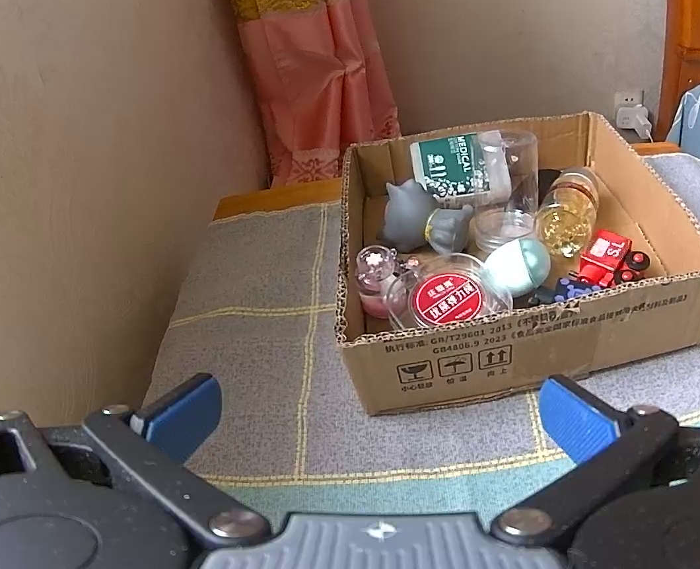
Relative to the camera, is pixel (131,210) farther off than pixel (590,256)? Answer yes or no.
yes
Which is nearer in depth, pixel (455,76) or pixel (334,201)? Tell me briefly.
It looks like pixel (334,201) is nearer.
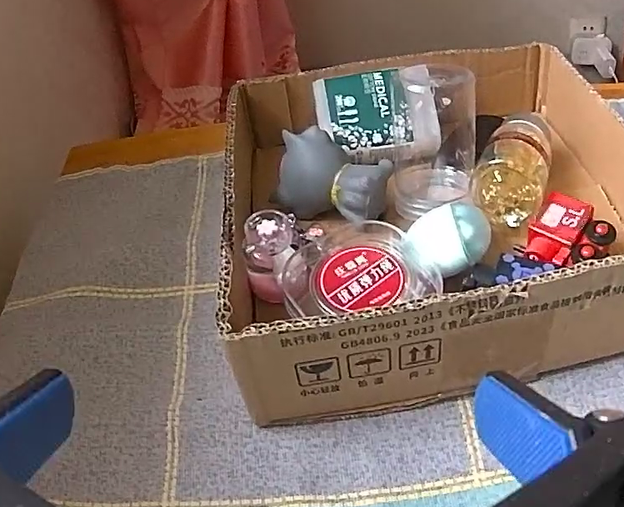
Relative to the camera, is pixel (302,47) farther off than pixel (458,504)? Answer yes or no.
yes
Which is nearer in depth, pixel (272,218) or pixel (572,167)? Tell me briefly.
It looks like pixel (272,218) is nearer.
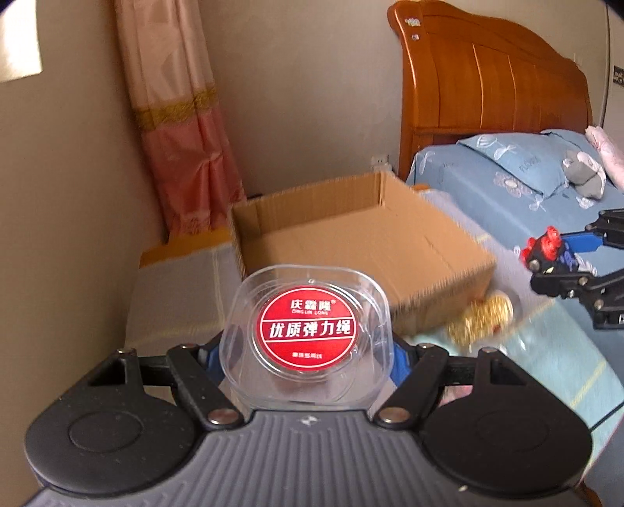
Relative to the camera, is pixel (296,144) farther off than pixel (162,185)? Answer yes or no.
yes
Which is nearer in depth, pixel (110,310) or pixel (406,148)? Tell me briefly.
It looks like pixel (110,310) is nearer.
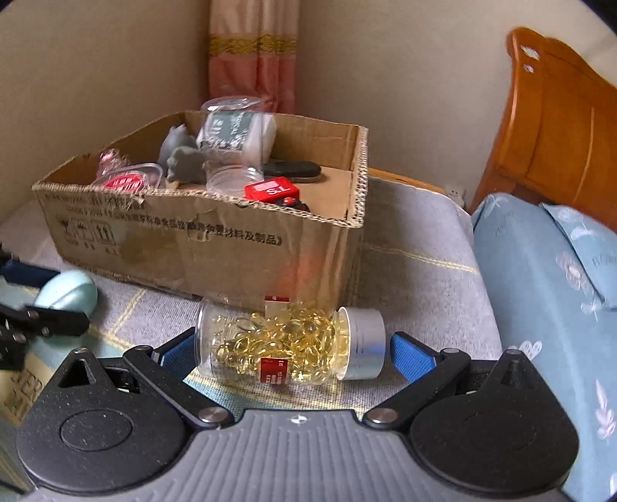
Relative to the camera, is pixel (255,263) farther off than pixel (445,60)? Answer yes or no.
no
